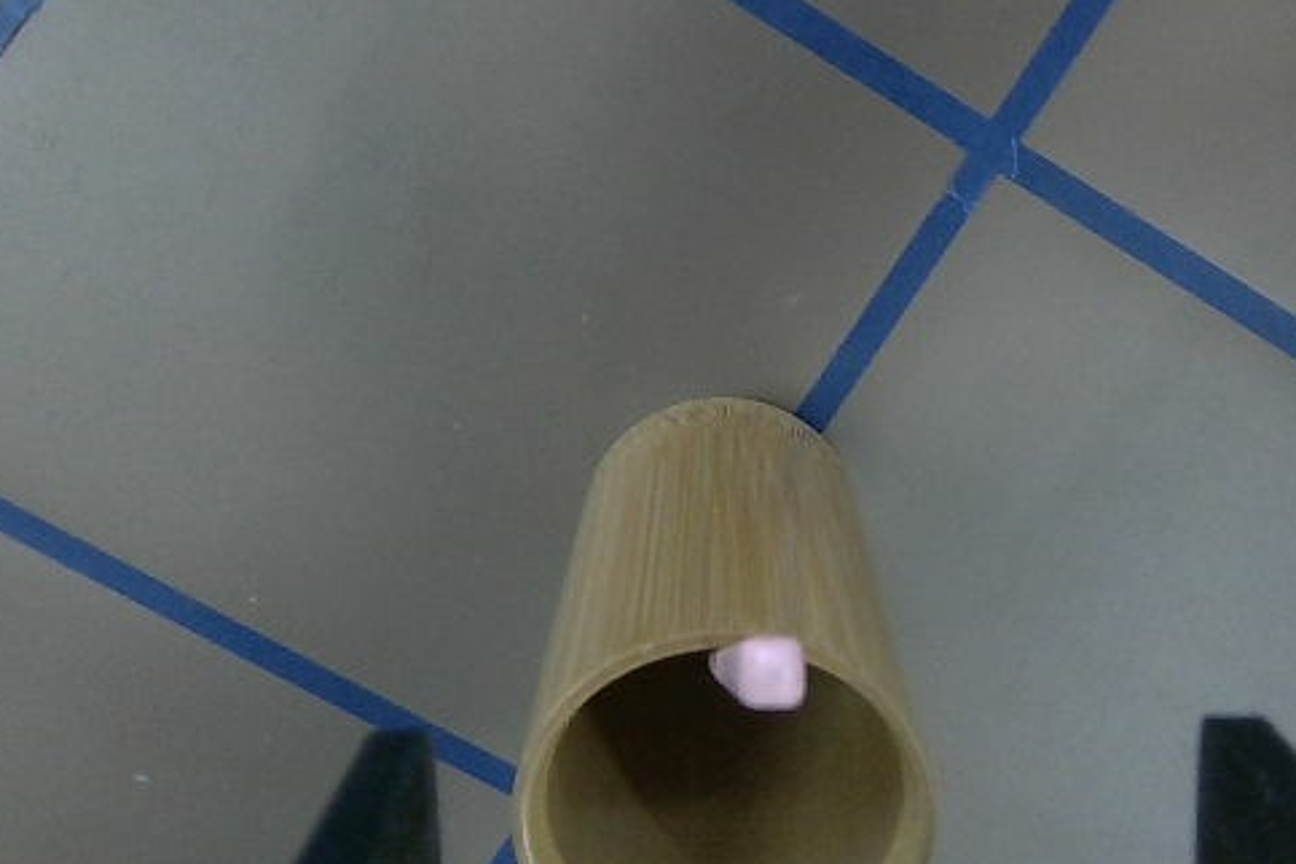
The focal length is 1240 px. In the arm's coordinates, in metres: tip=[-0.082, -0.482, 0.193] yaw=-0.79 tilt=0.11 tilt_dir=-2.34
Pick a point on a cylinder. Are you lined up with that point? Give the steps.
Cylinder: at (685, 814)
Going straight down, the gripper lands at: (759, 366)
Gap right in the image ≈ -0.021 m
Gap up in the image ≈ -0.093 m
Image right, in the arm's axes = (cos(yaw), sin(yaw)) = (cos(-0.79), sin(-0.79)) = (0.704, -0.710)
Image up, in the arm's axes = (-sin(yaw), cos(yaw)) = (0.710, 0.704)
Move = gap right × image right + gap up × image up = -0.021 × (0.704, -0.710) + (-0.093) × (0.710, 0.704) = (-0.081, -0.051) m
Target = tip + move = (-0.082, -0.482) + (-0.081, -0.051) = (-0.163, -0.533) m
Distance to move = √((-0.081)² + (-0.051)²) = 0.096 m
Lined up (within 0.02 m)? 0.096 ≥ 0.02, so no
